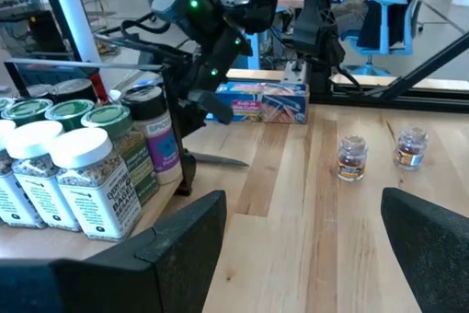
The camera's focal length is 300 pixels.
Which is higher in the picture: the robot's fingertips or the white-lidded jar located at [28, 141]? the white-lidded jar located at [28, 141]
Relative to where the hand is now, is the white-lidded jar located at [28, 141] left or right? left
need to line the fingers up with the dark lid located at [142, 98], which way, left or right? left
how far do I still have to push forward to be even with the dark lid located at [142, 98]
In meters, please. 0.207 meters
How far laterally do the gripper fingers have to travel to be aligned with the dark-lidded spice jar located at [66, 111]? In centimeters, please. left by 21.7 centimeters
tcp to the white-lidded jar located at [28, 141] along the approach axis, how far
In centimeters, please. 13.9 centimeters
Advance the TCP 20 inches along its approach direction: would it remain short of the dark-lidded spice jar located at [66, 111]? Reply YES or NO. NO
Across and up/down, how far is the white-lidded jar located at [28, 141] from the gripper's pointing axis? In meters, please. left by 0.219 meters / down by 0.023 meters
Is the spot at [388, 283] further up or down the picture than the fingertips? down
